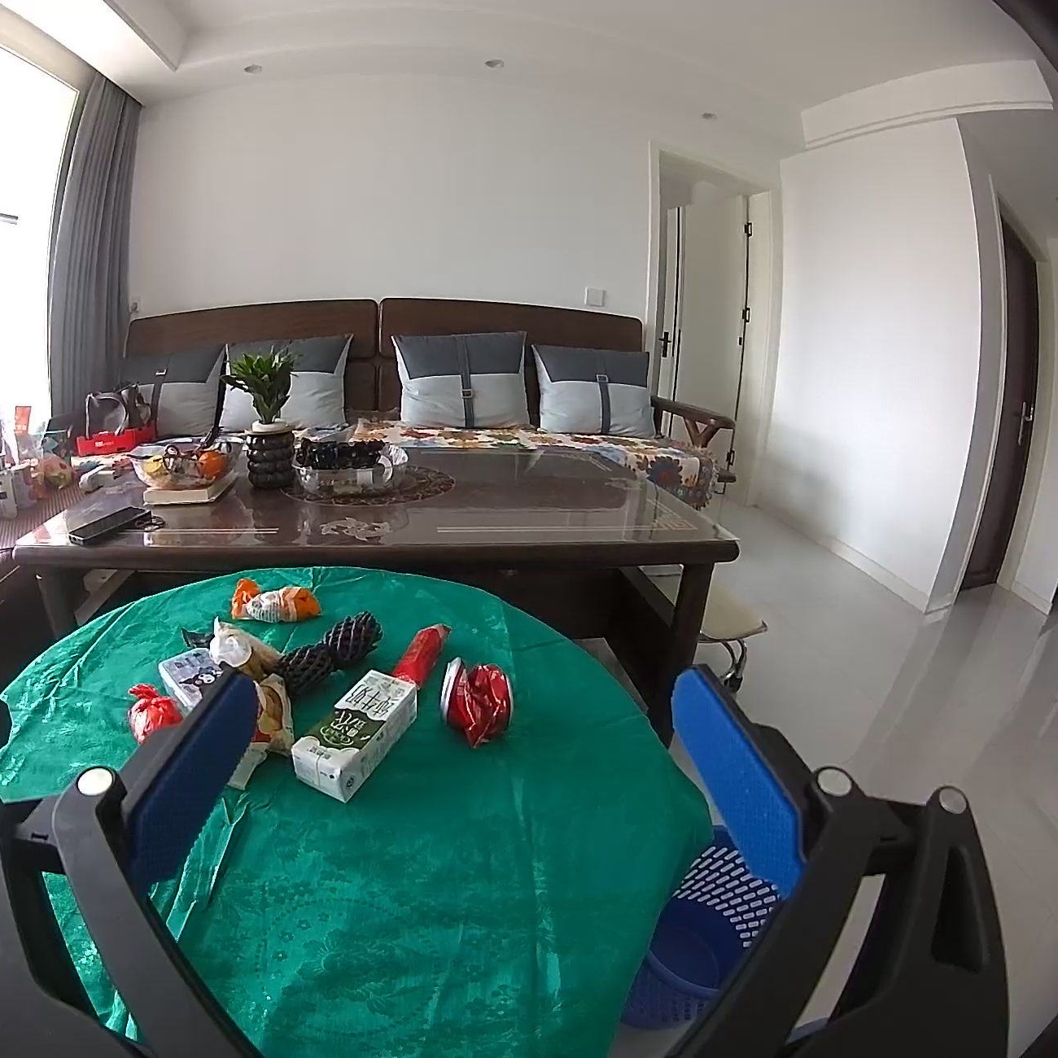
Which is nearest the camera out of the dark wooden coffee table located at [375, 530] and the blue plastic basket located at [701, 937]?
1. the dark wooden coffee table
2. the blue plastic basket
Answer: 2
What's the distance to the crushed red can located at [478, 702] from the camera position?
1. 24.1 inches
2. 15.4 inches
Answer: 2
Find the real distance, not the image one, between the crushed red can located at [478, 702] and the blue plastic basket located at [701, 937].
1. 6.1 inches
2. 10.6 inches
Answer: 2
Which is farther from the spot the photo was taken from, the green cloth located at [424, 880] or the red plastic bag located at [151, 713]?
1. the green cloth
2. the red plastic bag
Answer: 2
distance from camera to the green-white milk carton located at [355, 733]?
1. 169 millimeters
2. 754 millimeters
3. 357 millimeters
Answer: 3
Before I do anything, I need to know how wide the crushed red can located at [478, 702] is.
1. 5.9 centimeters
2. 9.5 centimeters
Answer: 1
